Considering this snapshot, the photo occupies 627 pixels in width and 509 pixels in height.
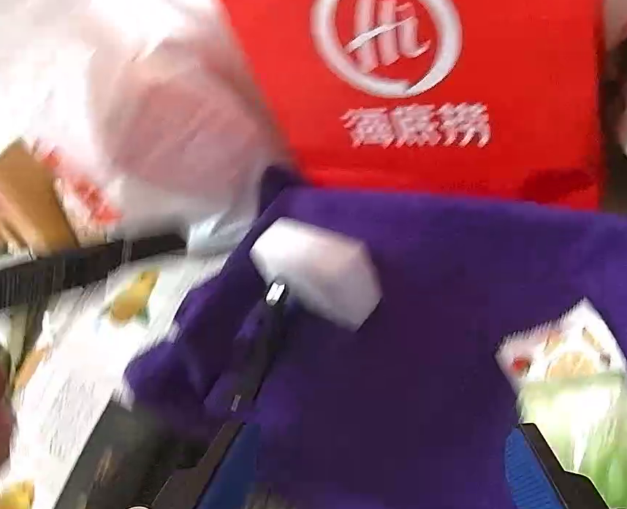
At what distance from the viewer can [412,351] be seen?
260 millimetres

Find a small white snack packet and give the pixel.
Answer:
(555,342)

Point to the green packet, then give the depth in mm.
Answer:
[592, 423], 153 mm

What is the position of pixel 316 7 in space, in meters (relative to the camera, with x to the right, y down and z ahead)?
(-0.003, -0.147, 0.239)

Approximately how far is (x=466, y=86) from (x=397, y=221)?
11.3 centimetres

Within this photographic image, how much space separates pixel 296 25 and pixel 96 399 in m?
0.333

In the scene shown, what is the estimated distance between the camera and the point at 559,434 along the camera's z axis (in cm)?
15.9

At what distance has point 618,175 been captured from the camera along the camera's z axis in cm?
26.3

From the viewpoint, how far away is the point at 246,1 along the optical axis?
25.8cm

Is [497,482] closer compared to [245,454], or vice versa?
[245,454]

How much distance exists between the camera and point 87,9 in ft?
0.840

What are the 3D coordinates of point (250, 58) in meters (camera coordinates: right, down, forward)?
(-0.048, -0.138, 0.296)

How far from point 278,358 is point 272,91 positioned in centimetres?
18.7

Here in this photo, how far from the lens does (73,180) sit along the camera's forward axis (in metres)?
0.342

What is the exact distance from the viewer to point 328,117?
30.3cm

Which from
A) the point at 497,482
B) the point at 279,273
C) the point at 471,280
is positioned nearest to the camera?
the point at 497,482

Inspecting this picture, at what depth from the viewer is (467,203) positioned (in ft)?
0.929

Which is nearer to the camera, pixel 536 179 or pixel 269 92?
pixel 536 179

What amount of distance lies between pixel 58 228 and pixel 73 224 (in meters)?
0.037
